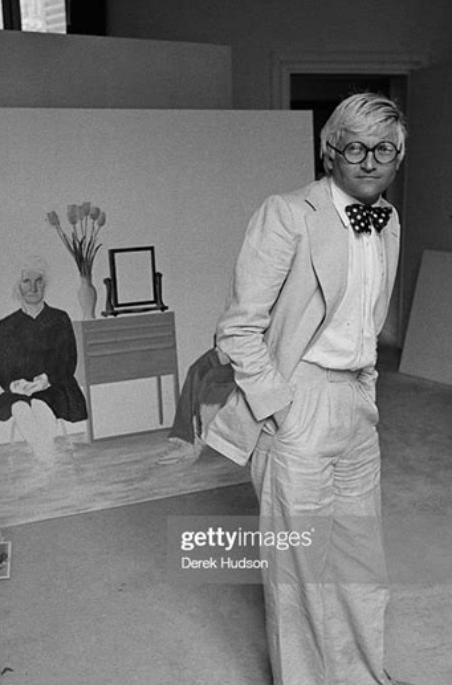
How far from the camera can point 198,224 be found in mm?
4513

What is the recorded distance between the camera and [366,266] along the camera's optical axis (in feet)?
7.41

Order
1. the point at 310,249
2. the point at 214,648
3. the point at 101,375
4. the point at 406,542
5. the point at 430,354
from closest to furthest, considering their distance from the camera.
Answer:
1. the point at 310,249
2. the point at 214,648
3. the point at 406,542
4. the point at 101,375
5. the point at 430,354

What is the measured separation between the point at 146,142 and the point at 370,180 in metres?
2.37

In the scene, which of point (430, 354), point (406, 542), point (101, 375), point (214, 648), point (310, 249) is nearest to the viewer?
point (310, 249)

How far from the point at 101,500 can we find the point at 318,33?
378 centimetres

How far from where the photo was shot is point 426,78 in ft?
21.1

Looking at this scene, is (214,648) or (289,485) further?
(214,648)

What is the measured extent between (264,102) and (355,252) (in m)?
4.39

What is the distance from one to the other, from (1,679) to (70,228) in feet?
6.99

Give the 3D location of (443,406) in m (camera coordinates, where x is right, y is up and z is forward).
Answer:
(1.27, -0.37, 5.49)

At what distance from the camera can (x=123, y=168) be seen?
4.34 metres

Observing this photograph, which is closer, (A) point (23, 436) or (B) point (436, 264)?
(A) point (23, 436)

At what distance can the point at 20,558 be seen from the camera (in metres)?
3.53

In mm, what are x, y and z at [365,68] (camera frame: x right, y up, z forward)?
(949, 1867, 6542)

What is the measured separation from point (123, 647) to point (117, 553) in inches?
26.9

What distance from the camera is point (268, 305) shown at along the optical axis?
2.23 meters

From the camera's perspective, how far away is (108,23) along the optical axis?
621 centimetres

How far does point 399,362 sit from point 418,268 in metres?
0.73

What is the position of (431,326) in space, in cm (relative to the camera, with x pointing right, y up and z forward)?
(136, 11, 628)

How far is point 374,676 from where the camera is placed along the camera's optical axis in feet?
8.48

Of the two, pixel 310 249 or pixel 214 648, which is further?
pixel 214 648

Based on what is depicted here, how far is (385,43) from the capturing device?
6522 mm
